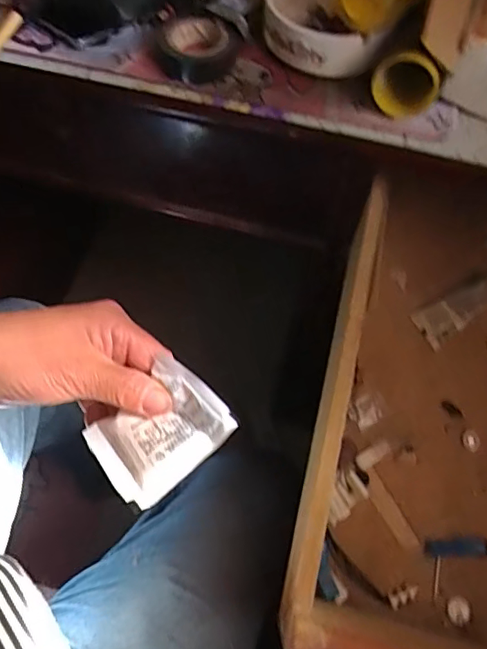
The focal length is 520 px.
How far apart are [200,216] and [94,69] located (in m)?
0.180

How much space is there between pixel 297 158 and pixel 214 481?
313mm

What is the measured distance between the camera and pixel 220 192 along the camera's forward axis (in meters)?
0.502

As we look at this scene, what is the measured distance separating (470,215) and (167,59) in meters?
0.284

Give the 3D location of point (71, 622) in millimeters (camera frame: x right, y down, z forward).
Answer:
(-130, 226, 391)

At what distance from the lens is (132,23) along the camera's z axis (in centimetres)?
39.0

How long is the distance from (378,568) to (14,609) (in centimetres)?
26.5

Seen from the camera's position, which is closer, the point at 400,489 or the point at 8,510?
the point at 400,489

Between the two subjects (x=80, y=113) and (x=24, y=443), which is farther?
(x=24, y=443)

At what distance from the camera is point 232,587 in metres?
0.444

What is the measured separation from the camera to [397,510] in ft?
1.389

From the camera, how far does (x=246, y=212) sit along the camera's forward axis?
514 millimetres

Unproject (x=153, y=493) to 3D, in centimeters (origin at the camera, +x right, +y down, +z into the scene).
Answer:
(-4.8, 8.9, 27.3)

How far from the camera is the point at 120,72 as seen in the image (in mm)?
384

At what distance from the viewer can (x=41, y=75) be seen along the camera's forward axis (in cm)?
39.8

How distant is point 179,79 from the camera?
380mm

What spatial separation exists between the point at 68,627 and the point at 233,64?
43.9 centimetres

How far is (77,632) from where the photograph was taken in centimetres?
38.2

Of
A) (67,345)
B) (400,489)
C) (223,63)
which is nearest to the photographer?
(67,345)

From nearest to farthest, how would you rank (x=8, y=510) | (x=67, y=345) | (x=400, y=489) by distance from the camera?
1. (x=67, y=345)
2. (x=400, y=489)
3. (x=8, y=510)

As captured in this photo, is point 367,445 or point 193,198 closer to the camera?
point 367,445

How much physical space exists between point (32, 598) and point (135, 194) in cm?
37.4

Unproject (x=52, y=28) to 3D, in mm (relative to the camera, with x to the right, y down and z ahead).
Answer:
(-144, -223, 388)
